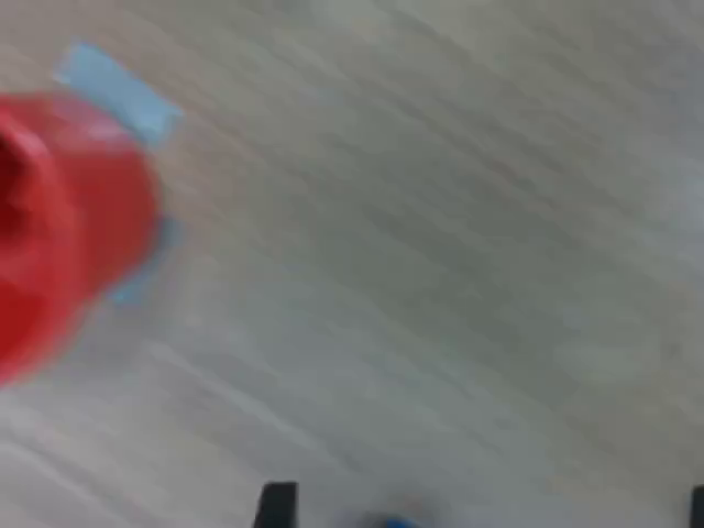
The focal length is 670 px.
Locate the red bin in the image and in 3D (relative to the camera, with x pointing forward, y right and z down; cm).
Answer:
(61, 231), at (18.4, -7.9, -0.9)

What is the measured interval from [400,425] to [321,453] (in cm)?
3.6

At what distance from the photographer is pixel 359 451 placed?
0.28m

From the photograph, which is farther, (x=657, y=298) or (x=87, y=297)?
(x=657, y=298)

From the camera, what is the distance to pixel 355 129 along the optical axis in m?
0.24

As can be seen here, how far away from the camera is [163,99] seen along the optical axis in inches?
9.65

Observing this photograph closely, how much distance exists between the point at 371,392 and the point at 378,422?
0.54 inches

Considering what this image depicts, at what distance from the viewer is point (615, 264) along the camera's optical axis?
0.799 feet

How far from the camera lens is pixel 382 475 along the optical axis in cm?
27.9

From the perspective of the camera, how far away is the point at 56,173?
184 millimetres

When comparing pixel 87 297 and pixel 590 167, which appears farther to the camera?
pixel 590 167

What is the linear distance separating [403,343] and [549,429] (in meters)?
0.07

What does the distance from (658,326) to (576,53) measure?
0.10 metres

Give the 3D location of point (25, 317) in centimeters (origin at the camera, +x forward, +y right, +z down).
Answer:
(23.9, -11.4, 1.8)

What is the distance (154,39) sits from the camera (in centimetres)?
24.0

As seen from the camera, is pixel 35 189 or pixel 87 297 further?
pixel 35 189

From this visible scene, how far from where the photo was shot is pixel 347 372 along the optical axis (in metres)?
0.27

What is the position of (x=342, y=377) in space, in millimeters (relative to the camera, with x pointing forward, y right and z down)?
(269, -3, 45)
